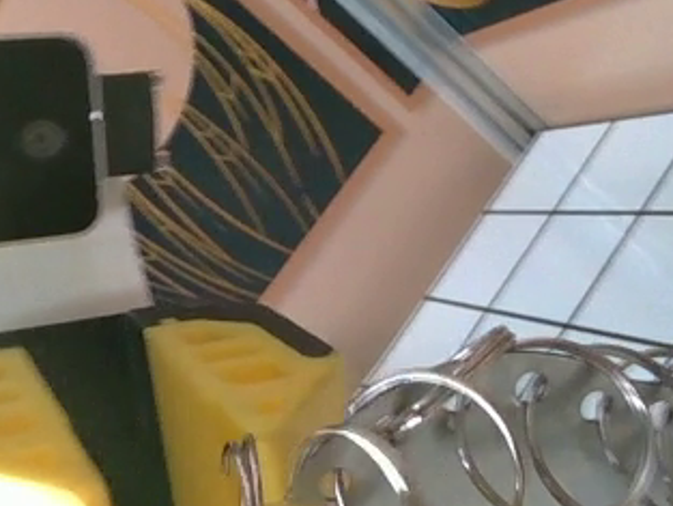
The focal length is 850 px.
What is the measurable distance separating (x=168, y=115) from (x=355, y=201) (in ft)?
0.658

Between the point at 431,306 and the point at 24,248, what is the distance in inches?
24.79

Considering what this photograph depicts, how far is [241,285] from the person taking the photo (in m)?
0.798

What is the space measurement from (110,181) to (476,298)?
0.579m

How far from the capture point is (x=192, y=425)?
13.9cm

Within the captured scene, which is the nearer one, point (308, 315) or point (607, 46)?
point (607, 46)

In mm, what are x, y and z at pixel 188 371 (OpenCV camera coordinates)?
(-25, 20, 139)

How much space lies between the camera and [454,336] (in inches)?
28.28

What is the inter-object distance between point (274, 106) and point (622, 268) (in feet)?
1.156

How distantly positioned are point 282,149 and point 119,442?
654 millimetres

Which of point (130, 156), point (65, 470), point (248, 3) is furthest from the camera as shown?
point (248, 3)

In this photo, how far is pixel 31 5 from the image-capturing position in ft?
2.335

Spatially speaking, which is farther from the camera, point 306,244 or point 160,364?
point 306,244

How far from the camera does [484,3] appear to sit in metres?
0.760

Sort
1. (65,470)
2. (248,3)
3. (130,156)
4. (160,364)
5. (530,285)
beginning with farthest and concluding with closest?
(248,3) → (530,285) → (130,156) → (160,364) → (65,470)

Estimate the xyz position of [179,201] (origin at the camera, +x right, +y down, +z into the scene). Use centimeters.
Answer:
(-14.5, -4.8, 77.3)

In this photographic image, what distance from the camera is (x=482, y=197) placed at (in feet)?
2.908

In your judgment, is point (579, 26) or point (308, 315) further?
point (308, 315)

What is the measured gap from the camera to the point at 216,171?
785 millimetres

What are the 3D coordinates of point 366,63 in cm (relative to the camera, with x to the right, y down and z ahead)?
(2.8, -18.5, 83.6)

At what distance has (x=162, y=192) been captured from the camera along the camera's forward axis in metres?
0.766

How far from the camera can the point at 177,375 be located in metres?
0.145

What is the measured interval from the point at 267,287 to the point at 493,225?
21.5 cm
